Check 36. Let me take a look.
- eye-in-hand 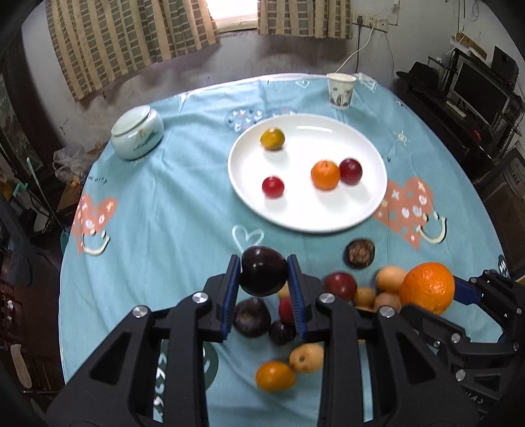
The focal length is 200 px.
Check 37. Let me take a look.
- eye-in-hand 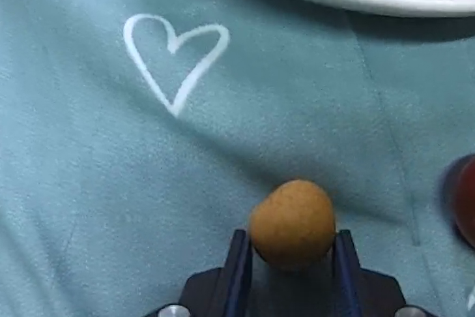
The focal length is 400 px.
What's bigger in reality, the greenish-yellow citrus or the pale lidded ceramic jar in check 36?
the pale lidded ceramic jar
